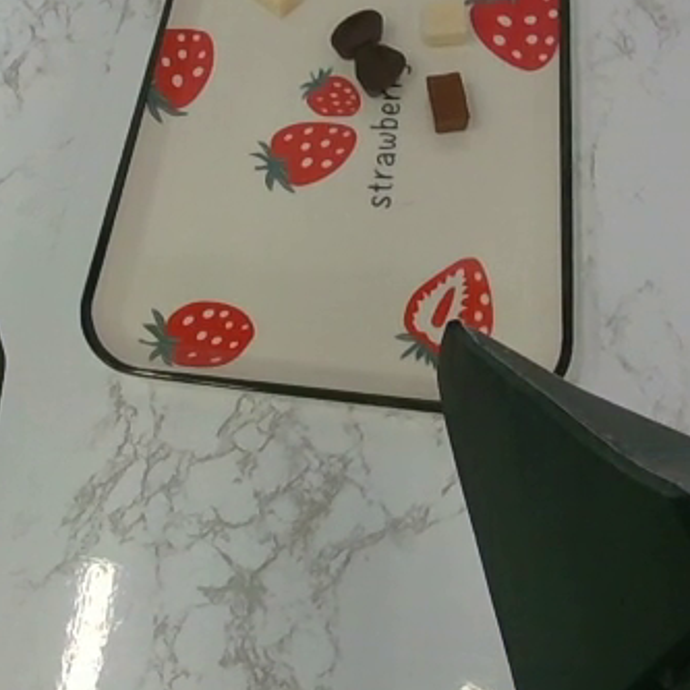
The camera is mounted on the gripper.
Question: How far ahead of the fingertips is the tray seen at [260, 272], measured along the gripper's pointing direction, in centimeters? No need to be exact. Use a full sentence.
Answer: The gripper's remaining advance to be level with the tray seen at [260, 272] is 21 centimeters.

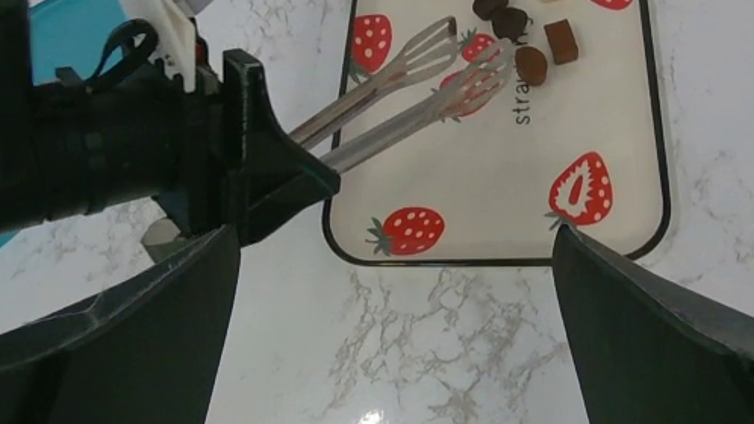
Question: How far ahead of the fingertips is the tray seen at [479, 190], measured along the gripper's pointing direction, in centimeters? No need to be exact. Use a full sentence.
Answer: The gripper's remaining advance to be level with the tray seen at [479, 190] is 21 centimeters.

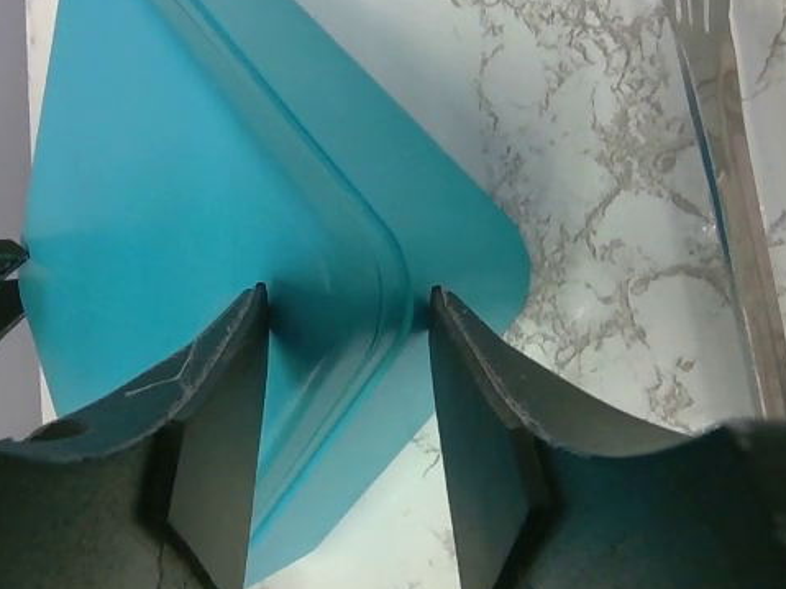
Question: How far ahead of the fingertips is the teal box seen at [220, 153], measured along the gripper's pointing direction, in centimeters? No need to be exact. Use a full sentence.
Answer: The gripper's remaining advance to be level with the teal box seen at [220, 153] is 4 centimeters.

